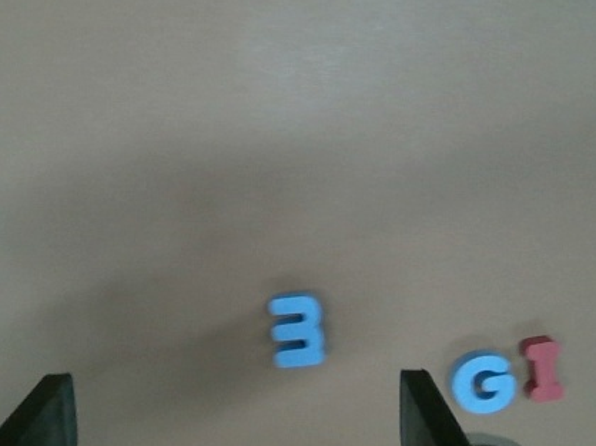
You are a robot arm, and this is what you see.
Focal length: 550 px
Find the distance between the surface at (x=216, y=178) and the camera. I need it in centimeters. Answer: 27.1 centimeters
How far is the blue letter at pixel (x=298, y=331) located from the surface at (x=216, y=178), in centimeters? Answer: 8.7 centimeters
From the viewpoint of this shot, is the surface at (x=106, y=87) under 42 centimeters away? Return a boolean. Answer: True
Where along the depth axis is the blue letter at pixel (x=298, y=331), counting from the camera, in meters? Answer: 0.283 meters
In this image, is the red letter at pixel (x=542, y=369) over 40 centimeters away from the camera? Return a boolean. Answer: False
